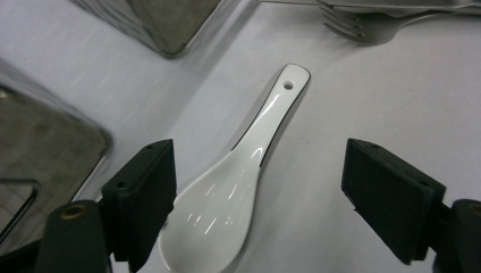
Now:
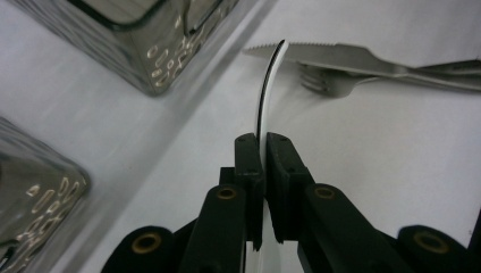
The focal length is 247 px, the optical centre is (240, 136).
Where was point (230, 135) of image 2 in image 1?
[249, 93]
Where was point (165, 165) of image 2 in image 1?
[181, 125]
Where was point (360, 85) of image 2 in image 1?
[406, 27]
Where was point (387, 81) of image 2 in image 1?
[446, 18]
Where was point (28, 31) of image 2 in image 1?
[64, 10]
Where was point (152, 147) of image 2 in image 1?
[169, 108]
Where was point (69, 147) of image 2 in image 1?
[95, 110]
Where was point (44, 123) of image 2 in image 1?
[75, 90]
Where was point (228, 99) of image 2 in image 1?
[246, 55]
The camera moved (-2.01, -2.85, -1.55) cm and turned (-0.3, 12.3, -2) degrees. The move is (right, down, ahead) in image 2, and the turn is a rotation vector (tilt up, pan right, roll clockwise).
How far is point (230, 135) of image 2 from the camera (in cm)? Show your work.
Match in image 1: (249, 93)
Lens distortion: small
Without the rotation = (249, 93) rotated by (0.3, -12.3, 2) degrees = (197, 90)
Parallax in y = 90 − 135 = -45 px
Pixels from centre = 90 − 136 = -46 px
Depth = (focal length × move down − pixels from centre × move ahead) ÷ parallax = (247 × (-2.85) − (-46) × (-1.55)) ÷ (-45) = (-703.95 − 71.3) ÷ (-45) = -775.25 ÷ (-45) = 17.2 cm
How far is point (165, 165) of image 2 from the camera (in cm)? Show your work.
Match in image 1: (181, 125)
Lens distortion: small
Without the rotation = (181, 125) rotated by (0.3, -12.3, 2) degrees = (121, 120)
Parallax in y = 120 − 165 = -45 px
Pixels from centre = 120 − 136 = -16 px
Depth = (focal length × move down − pixels from centre × move ahead) ÷ parallax = (247 × (-2.85) − (-16) × (-1.55)) ÷ (-45) = (-703.95 − 24.8) ÷ (-45) = -728.75 ÷ (-45) = 16.2 cm
